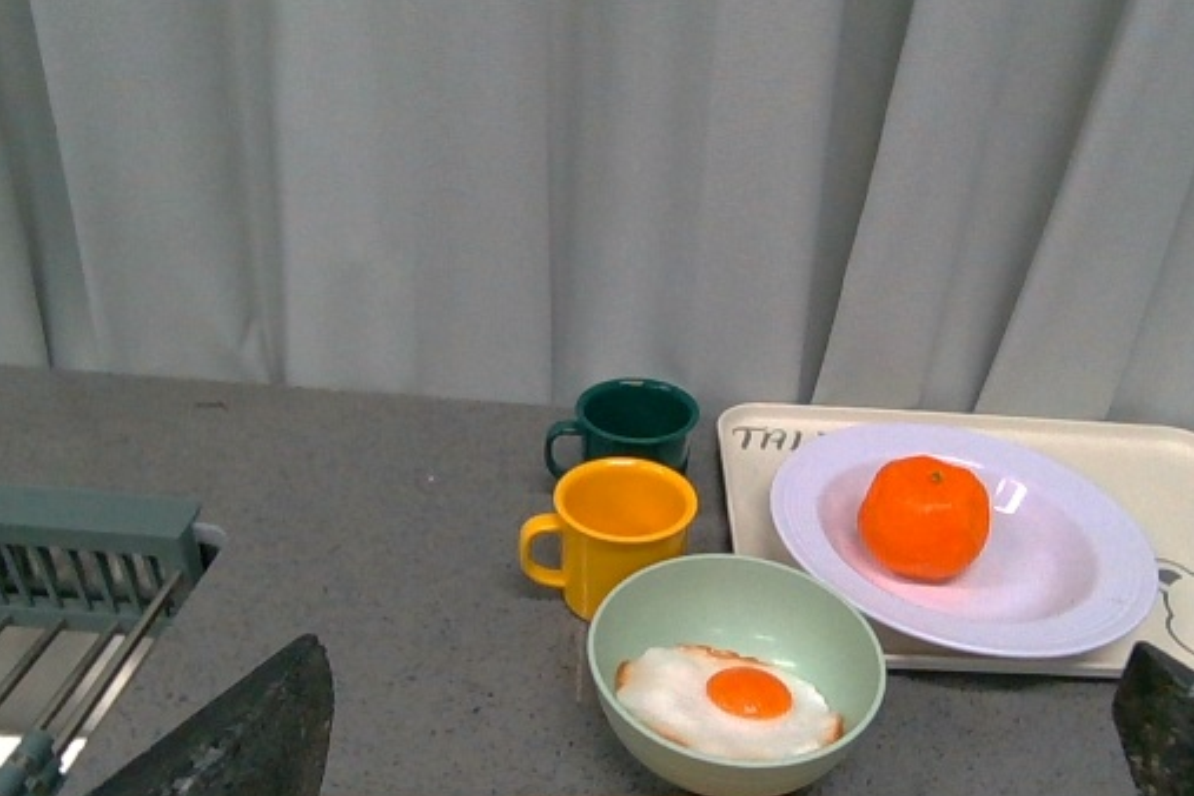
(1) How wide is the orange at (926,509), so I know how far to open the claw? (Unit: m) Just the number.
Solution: 0.071
